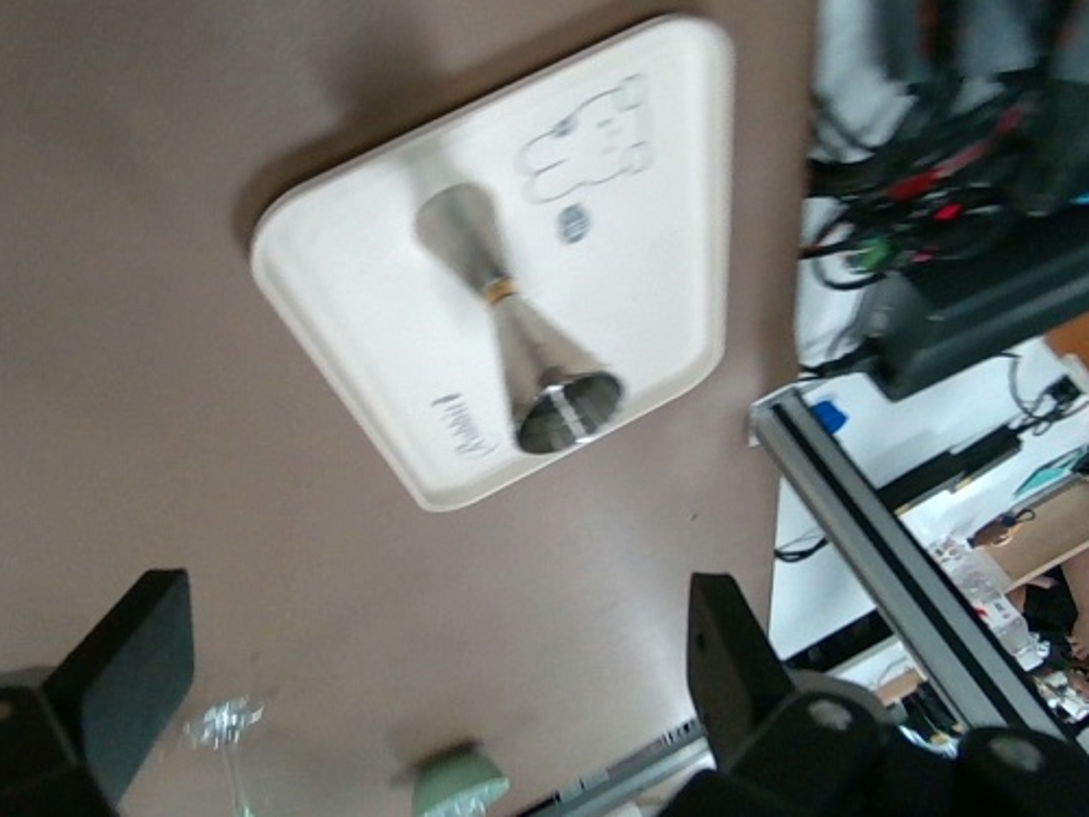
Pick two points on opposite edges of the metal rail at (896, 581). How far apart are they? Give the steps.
Physical size ≈ 5.2 cm
Edge pixels: (872, 600), (931, 555)
Apparent size = √((931 − 872)² + (600 − 555)²) = 74 px
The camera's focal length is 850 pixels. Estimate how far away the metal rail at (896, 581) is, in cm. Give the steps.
Depth = focal length × physical size / apparent size = 850 × 5.2 / 74 = 59.7 cm
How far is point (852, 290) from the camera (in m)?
0.602
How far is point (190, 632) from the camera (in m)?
0.151
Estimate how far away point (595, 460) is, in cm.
63.1
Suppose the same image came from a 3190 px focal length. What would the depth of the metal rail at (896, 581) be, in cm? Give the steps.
Depth = focal length × physical size / apparent size = 3190 × 5.2 / 74 = 224.2 cm
